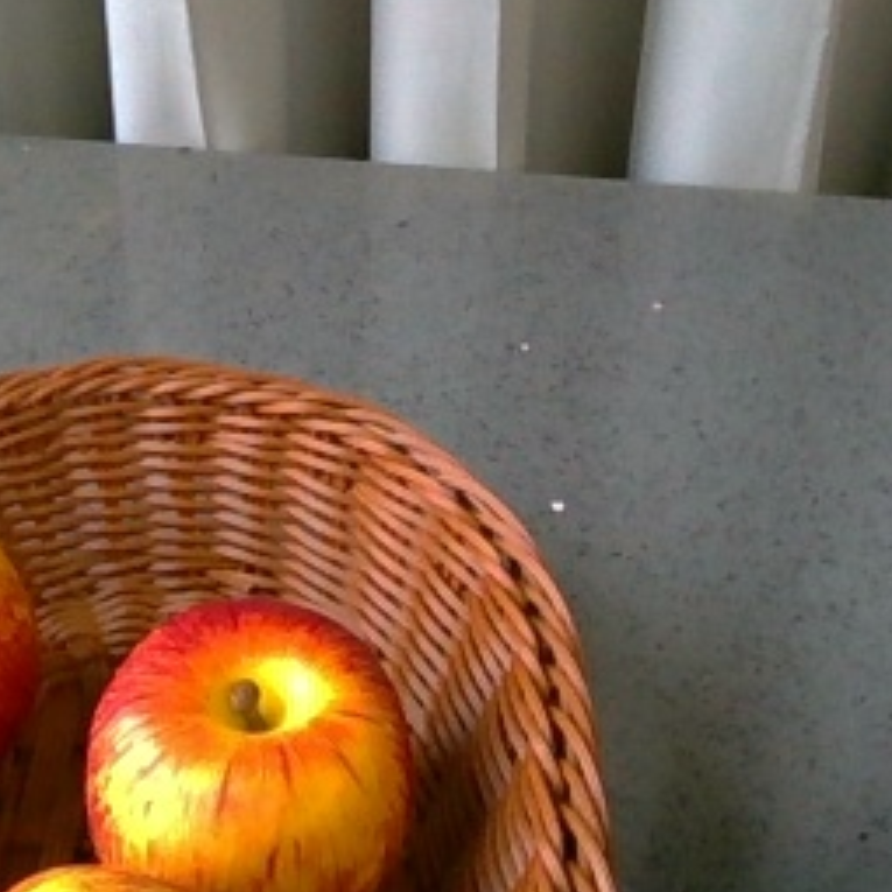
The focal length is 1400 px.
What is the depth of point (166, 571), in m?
0.42
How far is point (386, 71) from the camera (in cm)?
66.0
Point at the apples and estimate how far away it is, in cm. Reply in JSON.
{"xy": [246, 771], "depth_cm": 27.8}
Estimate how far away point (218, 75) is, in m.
0.66
